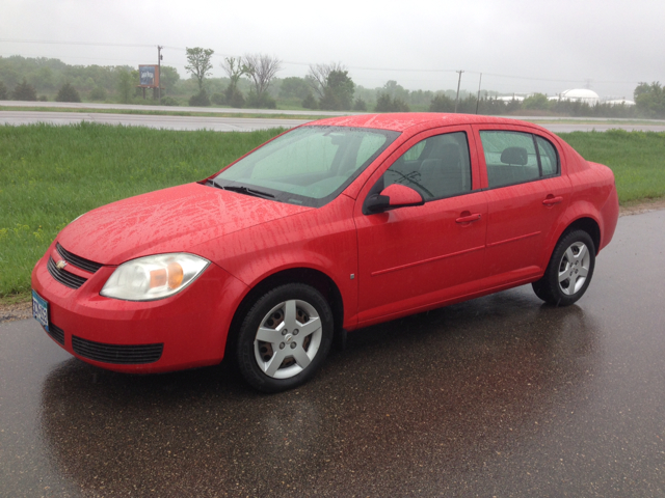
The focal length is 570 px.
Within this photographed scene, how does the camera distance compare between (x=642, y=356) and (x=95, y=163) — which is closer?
(x=642, y=356)

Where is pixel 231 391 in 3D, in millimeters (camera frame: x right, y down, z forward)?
(-611, 862, 3461)

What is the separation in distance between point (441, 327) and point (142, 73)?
52.9 m

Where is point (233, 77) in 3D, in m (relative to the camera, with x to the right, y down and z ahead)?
(-10.70, -18.54, 61.84)

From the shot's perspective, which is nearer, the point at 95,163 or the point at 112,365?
the point at 112,365

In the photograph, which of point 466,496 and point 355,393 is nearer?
point 466,496

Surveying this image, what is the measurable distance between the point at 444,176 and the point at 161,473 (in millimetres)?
2682

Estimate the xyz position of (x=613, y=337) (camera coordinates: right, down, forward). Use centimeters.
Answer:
(221, 70, 451)

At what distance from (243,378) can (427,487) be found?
1228 mm

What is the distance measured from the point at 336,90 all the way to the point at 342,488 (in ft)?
188

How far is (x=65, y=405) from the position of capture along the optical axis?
10.7ft

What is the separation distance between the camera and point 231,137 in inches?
607

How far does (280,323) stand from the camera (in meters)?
3.39

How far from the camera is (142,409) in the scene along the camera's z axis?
3232mm

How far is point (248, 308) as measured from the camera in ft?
10.6

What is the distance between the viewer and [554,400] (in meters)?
3.47

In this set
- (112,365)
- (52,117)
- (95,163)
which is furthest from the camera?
(52,117)

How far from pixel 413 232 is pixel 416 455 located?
4.96 feet

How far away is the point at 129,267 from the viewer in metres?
3.04

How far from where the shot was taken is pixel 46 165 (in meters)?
10.6

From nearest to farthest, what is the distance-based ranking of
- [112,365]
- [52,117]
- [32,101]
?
[112,365] < [52,117] < [32,101]

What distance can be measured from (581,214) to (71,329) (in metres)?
4.04

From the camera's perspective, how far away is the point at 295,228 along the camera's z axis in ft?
11.1
